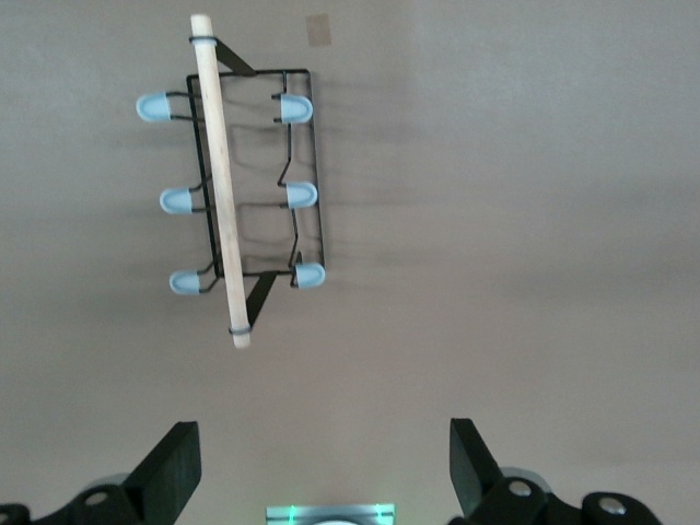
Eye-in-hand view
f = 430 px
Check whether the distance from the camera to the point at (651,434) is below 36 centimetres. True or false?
False.
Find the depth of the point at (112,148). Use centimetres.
46.8 centimetres.
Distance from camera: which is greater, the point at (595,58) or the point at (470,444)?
The point at (595,58).
